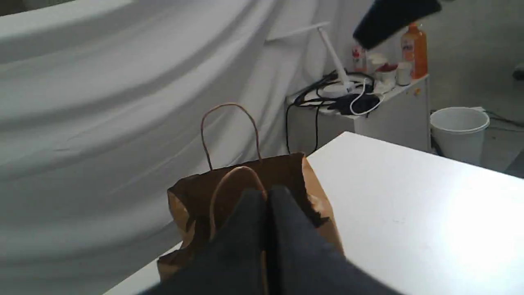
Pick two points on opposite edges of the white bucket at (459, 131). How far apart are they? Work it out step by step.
Real size ≈ 28.0 cm
Edges: (430, 126), (484, 138)
Apparent size = √((484 - 430)² + (138 - 126)²) = 55 px
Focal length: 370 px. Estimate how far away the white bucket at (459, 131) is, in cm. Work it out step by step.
Depth = focal length × real size / apparent size = 370 × 28.0 / 55 = 188.4 cm
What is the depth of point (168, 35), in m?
1.22
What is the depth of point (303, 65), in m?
1.78
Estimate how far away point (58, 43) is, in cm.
101.4
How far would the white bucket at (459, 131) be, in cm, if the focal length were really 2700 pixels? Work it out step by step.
Depth = focal length × real size / apparent size = 2700 × 28.0 / 55 = 1374.5 cm
